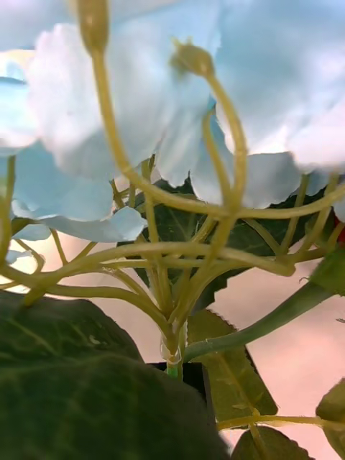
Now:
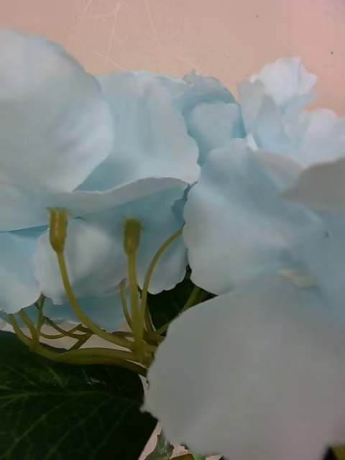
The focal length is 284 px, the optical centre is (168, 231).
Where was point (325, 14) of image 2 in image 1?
out of view
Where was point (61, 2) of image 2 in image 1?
out of view
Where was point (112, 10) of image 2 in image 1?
out of view
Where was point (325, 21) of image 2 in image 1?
out of view
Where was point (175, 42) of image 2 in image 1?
out of view
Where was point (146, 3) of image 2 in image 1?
out of view
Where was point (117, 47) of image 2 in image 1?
out of view
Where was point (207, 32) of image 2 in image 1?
out of view
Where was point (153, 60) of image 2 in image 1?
out of view
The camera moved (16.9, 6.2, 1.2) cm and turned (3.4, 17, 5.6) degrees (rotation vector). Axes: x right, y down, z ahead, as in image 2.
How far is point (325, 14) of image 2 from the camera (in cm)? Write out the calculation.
Match in image 1: out of view, so can't triangulate
Estimated depth: about 12.1 cm
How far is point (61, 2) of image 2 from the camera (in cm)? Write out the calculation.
Match in image 1: out of view, so can't triangulate
Estimated depth: about 12.1 cm
